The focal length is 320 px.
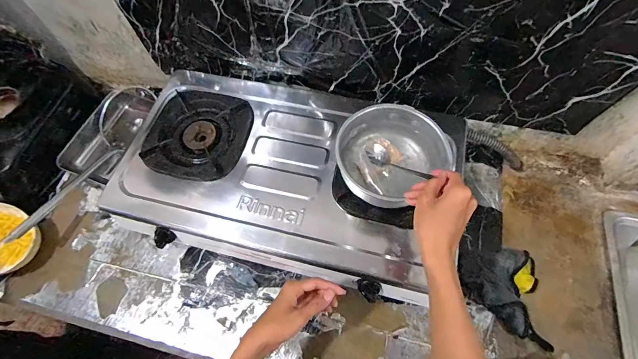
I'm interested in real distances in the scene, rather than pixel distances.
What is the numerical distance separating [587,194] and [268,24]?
0.775 meters

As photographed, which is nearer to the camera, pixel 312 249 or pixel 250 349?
pixel 250 349

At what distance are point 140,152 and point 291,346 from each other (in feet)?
1.604

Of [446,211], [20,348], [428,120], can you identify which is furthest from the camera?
[20,348]

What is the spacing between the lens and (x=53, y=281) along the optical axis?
2.209 feet

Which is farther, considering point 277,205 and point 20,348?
point 20,348

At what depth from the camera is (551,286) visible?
64.2 centimetres

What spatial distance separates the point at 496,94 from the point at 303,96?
40.8 centimetres

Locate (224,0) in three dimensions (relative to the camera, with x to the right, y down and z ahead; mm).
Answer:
(-178, -337, 596)

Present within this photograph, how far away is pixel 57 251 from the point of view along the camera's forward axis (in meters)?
0.699

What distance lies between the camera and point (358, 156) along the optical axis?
0.582 metres

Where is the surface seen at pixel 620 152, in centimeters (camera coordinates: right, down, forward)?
(63.5, -5.6, 66.4)

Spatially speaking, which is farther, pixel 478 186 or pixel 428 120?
pixel 478 186

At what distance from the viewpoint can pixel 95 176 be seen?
0.761 metres

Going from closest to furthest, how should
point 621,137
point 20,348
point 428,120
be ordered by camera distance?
point 428,120 → point 621,137 → point 20,348

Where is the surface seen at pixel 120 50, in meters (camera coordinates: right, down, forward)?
(-0.498, -0.322, 0.791)

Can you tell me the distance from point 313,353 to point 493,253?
41.2cm

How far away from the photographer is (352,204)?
0.593m

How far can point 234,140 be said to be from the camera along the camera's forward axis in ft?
2.253

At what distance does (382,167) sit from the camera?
58.0cm

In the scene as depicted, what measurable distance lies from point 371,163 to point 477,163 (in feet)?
1.050

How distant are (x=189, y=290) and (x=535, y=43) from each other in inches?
31.09

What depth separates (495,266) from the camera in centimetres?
61.9
